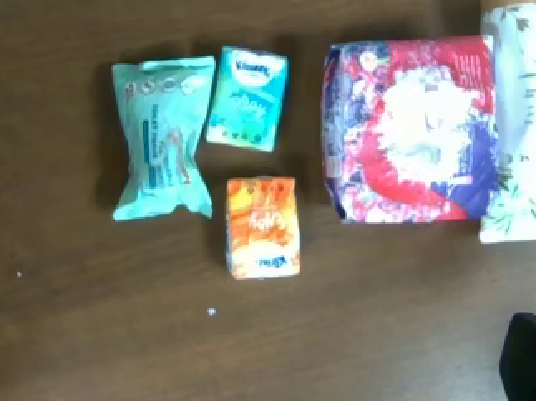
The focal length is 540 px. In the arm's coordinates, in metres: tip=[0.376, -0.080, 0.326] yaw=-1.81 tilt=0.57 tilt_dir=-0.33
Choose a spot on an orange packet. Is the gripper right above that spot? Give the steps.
Orange packet: at (263, 202)
Going straight down, the gripper lands at: (213, 246)
Error right in the picture ≈ 0.036 m
Error up in the picture ≈ 0.034 m
Picture right, in the arm's axes = (cos(yaw), sin(yaw)) = (cos(-1.81), sin(-1.81)) = (-0.237, -0.972)
Picture up, in the arm's axes = (-sin(yaw), cos(yaw)) = (0.972, -0.237)
Move = error right × picture right + error up × picture up = 0.036 × (-0.237, -0.972) + 0.034 × (0.972, -0.237) = (0.025, -0.043) m
Goal = tip + move = (0.376, -0.080) + (0.025, -0.043) = (0.401, -0.123) m
Length of the move = √(0.025² + (-0.043)²) = 0.050 m
Lined up (within 0.02 m)? 0.050 ≥ 0.02, so no
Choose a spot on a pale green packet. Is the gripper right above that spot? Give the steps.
Pale green packet: at (163, 88)
Going straight down, the gripper lands at: (213, 246)
Error right in the picture ≈ -0.040 m
Error up in the picture ≈ 0.117 m
Picture right, in the arm's axes = (cos(yaw), sin(yaw)) = (cos(-1.81), sin(-1.81)) = (-0.237, -0.972)
Picture up, in the arm's axes = (-sin(yaw), cos(yaw)) = (0.972, -0.237)
Move = error right × picture right + error up × picture up = -0.040 × (-0.237, -0.972) + 0.117 × (0.972, -0.237) = (0.123, 0.011) m
Goal = tip + move = (0.376, -0.080) + (0.123, 0.011) = (0.499, -0.069) m
Length of the move = √(0.123² + 0.011²) = 0.123 m
Lined up (within 0.02 m)? 0.123 ≥ 0.02, so no
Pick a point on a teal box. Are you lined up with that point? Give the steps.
Teal box: at (251, 73)
Going straight down, the gripper lands at: (213, 246)
Error right in the picture ≈ 0.026 m
Error up in the picture ≈ 0.133 m
Picture right, in the arm's axes = (cos(yaw), sin(yaw)) = (cos(-1.81), sin(-1.81)) = (-0.237, -0.972)
Picture up, in the arm's axes = (-sin(yaw), cos(yaw)) = (0.972, -0.237)
Move = error right × picture right + error up × picture up = 0.026 × (-0.237, -0.972) + 0.133 × (0.972, -0.237) = (0.123, -0.057) m
Goal = tip + move = (0.376, -0.080) + (0.123, -0.057) = (0.499, -0.137) m
Length of the move = √(0.123² + (-0.057)²) = 0.136 m
Lined up (within 0.02 m)? 0.136 ≥ 0.02, so no
